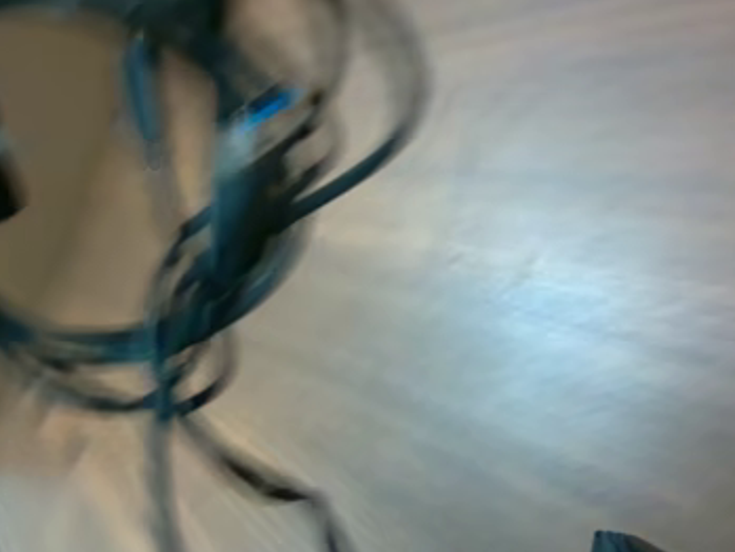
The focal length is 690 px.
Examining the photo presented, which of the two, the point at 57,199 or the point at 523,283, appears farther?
the point at 57,199

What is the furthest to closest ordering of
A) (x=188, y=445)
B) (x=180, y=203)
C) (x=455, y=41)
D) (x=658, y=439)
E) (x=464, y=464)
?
1. (x=180, y=203)
2. (x=188, y=445)
3. (x=455, y=41)
4. (x=464, y=464)
5. (x=658, y=439)

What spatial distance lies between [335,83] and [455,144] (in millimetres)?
152

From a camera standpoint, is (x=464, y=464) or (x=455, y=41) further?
(x=455, y=41)

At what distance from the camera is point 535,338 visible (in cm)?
31.5

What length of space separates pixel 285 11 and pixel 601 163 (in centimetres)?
39.2

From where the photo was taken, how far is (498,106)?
15.17 inches

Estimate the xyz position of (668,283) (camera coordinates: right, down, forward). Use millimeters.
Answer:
(115, 4, 284)

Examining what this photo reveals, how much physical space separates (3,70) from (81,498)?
21.30 inches

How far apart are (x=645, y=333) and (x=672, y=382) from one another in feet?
0.073

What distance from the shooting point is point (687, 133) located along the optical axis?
0.303 m

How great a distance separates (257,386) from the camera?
17.61 inches

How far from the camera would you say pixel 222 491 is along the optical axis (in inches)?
17.03

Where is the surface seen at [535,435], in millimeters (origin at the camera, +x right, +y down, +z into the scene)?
(70, 68, 297)

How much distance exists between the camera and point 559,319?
31.1 centimetres

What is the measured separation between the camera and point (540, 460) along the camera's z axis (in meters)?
0.291

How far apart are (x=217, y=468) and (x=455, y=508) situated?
0.197 meters

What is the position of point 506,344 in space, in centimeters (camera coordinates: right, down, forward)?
(6.2, 3.2, 32.4)

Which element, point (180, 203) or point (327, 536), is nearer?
point (327, 536)

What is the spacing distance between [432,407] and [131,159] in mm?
581

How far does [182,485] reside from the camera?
470mm

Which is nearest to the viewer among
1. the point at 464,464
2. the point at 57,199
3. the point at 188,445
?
the point at 464,464

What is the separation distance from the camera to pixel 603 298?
0.300 meters
